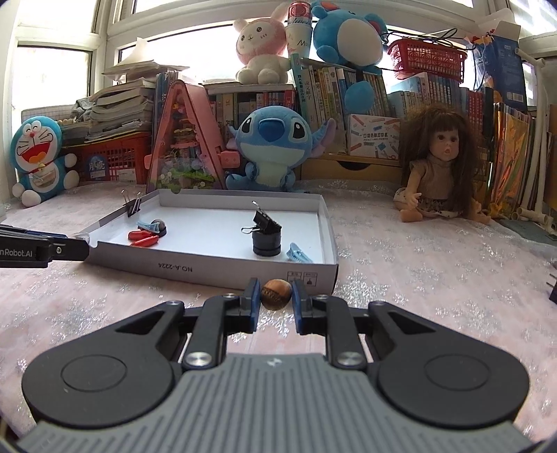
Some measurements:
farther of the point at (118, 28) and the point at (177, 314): The point at (118, 28)
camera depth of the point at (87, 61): 661 millimeters
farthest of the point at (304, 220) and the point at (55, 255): The point at (304, 220)
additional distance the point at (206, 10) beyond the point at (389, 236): 271 millimeters
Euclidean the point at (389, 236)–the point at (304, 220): 133 millimeters
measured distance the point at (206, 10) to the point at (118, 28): 375 millimeters
